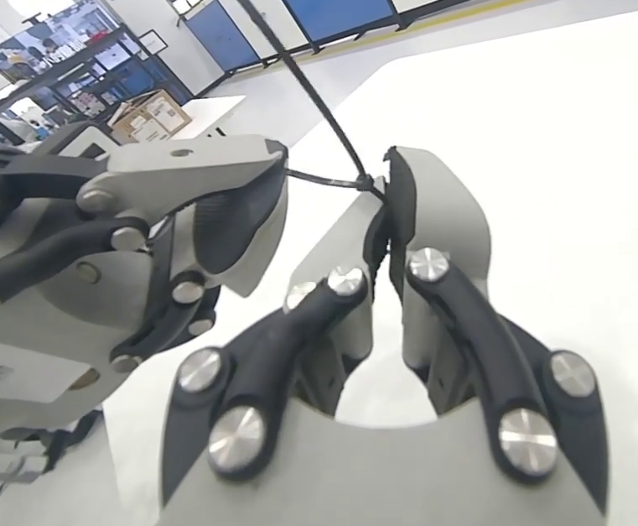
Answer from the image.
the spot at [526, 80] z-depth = 311 mm
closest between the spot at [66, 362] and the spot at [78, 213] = the spot at [78, 213]
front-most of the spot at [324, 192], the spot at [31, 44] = the spot at [324, 192]
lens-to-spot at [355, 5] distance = 2300 mm
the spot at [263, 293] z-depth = 373 mm
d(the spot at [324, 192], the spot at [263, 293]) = 120 mm
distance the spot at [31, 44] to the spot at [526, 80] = 3923 mm
